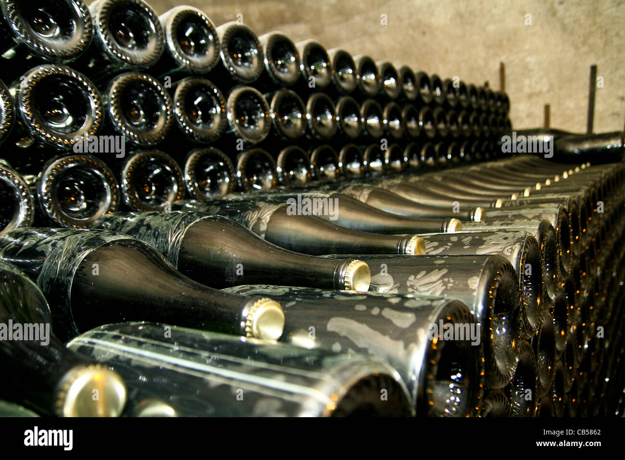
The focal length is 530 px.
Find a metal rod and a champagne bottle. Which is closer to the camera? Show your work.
Metal rod: at (591, 98), depth ≈ 253.4 cm
Champagne bottle: at (240, 376), depth ≈ 26.0 cm
Depths: 26.0 < 253.4
Closer: champagne bottle
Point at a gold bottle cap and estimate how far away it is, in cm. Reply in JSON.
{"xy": [91, 393], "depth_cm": 25.2}
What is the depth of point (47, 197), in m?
0.55
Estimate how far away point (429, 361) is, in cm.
30.5
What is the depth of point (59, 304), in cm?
38.6
